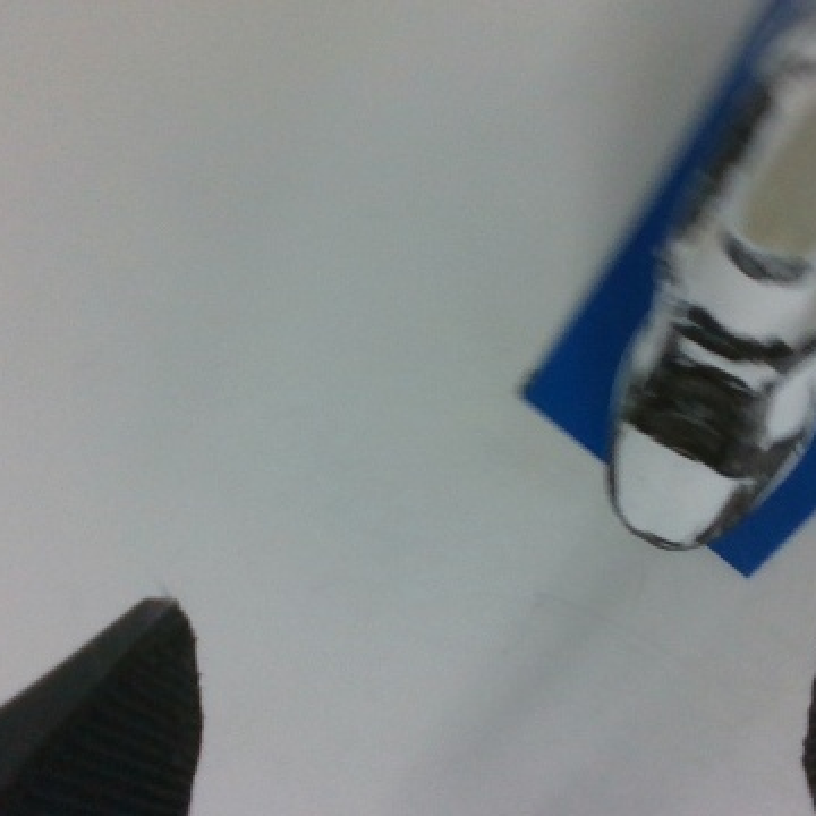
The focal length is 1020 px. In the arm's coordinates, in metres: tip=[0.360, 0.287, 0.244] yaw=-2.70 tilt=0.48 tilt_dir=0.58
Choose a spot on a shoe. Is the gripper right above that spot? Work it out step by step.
Shoe: pixel (687, 366)
Spot straight below the gripper: (764, 313)
Offset right in the picture: about -0.017 m
Offset up in the picture: about -0.017 m
Picture right, in the arm's axes = (cos(yaw), sin(yaw)) = (cos(-2.70), sin(-2.70)) = (-0.904, -0.427)
Picture up, in the arm's axes = (-sin(yaw), cos(yaw)) = (0.427, -0.904)
Move = offset right * picture right + offset up * picture up = -0.017 * (-0.904, -0.427) + (-0.017) * (0.427, -0.904) = (0.008, 0.023) m
New position = tip + move = (0.360, 0.287) + (0.008, 0.023) = (0.368, 0.310) m
Distance to move = sqrt(0.008^2 + 0.023^2) = 0.024 m
Lined up (within 0.02 m)? 0.024 >= 0.02, so no
